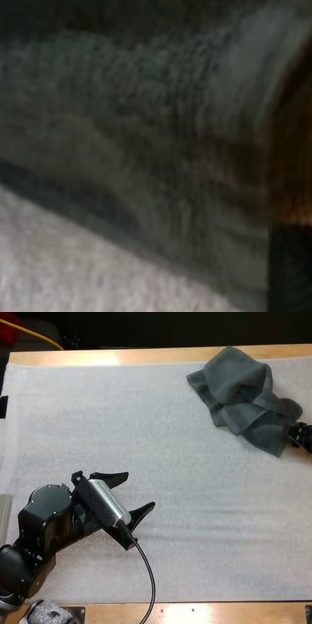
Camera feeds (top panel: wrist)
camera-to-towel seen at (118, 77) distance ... 17.6 centimeters
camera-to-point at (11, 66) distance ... 19.3 centimeters
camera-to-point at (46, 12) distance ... 18.9 centimeters
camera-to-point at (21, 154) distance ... 21.5 centimeters
